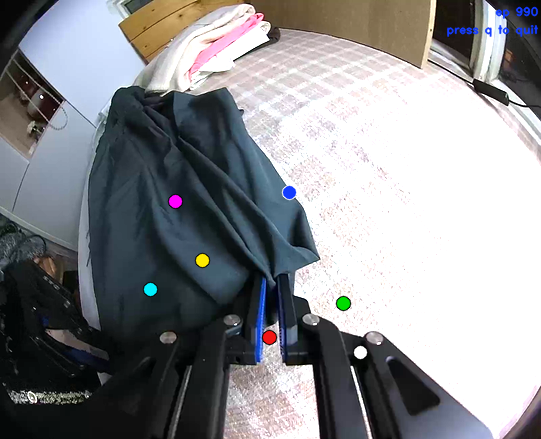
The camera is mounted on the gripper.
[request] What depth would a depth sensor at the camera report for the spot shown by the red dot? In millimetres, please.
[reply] The spot shown by the red dot sits about 129 millimeters away.
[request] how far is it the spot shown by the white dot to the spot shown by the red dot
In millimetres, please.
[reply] Best guess: 79 millimeters.
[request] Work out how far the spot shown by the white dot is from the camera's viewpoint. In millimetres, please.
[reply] Maybe 64 millimeters.
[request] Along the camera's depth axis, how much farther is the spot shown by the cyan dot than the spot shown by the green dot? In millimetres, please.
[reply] Roughly 27 millimeters farther from the camera.
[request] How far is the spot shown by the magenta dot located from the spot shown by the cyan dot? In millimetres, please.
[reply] About 81 millimeters.
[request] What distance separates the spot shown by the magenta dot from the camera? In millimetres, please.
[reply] Looks like 166 millimeters.
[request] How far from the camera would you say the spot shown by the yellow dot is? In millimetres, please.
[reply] It's about 143 millimeters away.
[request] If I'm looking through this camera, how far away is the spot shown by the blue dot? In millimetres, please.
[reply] Roughly 158 millimeters.
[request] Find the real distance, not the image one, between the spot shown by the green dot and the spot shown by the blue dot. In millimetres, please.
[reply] 91 millimeters or so.
